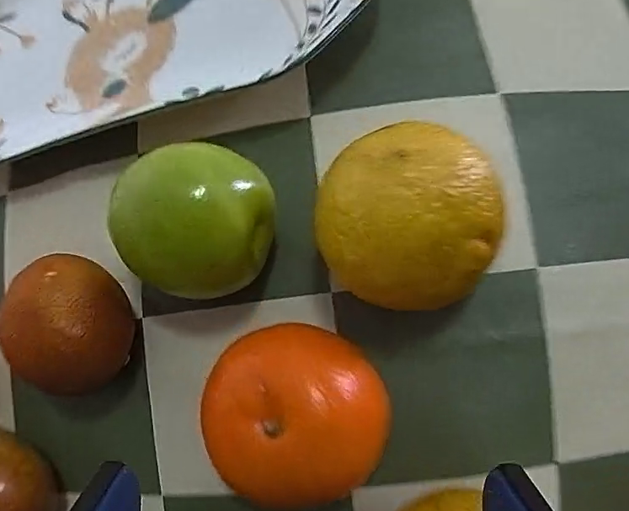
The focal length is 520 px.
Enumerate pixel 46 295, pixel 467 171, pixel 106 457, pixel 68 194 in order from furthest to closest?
pixel 68 194, pixel 106 457, pixel 46 295, pixel 467 171

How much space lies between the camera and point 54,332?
0.533ft

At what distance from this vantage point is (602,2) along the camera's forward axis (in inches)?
8.07

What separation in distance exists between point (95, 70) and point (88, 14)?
0.140 feet

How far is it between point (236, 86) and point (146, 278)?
8.0 cm

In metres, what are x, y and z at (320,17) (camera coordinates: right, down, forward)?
(0.003, -0.104, 0.209)

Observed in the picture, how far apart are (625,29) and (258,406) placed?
23.4cm

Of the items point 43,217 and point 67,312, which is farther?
point 43,217

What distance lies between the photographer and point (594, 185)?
189mm

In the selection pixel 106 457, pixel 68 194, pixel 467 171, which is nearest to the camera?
pixel 467 171

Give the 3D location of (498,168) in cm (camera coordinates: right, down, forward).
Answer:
(7.3, -3.6, 19.8)

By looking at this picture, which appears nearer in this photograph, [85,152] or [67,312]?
[67,312]

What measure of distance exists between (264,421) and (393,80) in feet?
0.487

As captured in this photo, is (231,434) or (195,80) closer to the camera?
(231,434)

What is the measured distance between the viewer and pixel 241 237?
167 mm

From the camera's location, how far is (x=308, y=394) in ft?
0.482

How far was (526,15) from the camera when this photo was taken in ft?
0.687

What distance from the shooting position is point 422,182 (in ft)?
0.465

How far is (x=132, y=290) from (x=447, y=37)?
177 millimetres

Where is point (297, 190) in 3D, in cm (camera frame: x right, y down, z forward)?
(-0.7, -2.6, 20.9)

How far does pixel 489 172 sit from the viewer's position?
14.9 cm

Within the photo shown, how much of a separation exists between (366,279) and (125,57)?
16.9cm

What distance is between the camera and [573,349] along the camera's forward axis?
17.9cm
